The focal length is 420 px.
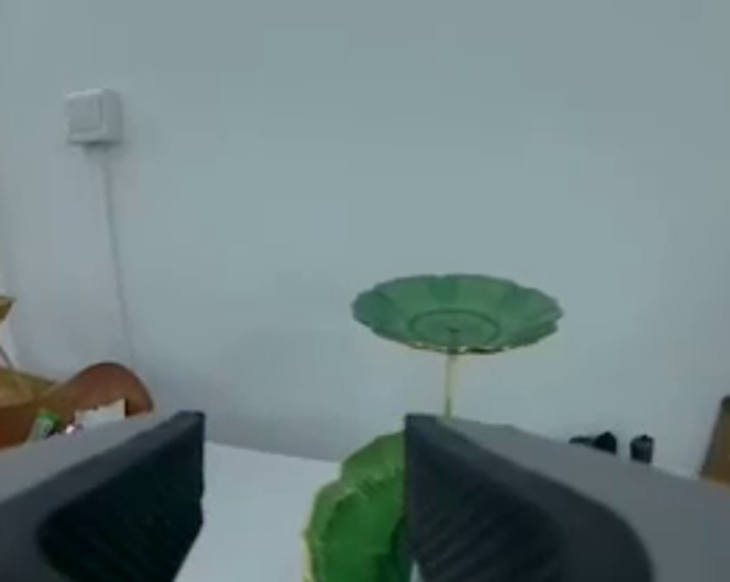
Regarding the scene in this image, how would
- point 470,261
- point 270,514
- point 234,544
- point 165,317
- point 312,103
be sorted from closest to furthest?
point 234,544, point 270,514, point 312,103, point 470,261, point 165,317

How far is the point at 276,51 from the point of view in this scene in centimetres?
52.1

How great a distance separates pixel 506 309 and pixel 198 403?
569 mm

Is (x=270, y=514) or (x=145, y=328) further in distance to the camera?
(x=145, y=328)

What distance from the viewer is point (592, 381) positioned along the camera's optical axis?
0.655 m

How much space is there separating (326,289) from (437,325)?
29.4cm

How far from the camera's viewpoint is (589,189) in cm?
56.4

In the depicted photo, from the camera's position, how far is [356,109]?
0.544m

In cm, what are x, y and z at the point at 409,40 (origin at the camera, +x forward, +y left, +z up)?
(50.9, -6.9, 33.8)

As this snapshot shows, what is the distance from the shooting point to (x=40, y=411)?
53.9 centimetres

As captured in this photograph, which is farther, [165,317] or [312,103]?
[165,317]

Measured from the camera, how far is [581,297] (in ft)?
2.016

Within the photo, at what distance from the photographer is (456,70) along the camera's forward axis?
520mm

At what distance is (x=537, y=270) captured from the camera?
0.605m

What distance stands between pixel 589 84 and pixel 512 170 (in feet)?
0.551

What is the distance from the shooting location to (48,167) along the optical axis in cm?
59.8

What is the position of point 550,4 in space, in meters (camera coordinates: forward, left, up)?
(0.482, -0.273, 0.383)

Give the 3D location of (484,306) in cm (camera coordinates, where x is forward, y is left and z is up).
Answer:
(39.4, -11.1, -1.6)

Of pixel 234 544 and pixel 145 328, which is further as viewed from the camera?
pixel 145 328

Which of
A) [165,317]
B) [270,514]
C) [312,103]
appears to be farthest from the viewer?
[165,317]

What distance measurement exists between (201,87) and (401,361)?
0.519 metres

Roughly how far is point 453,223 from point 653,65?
38.0cm

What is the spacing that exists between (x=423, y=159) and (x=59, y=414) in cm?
67.4
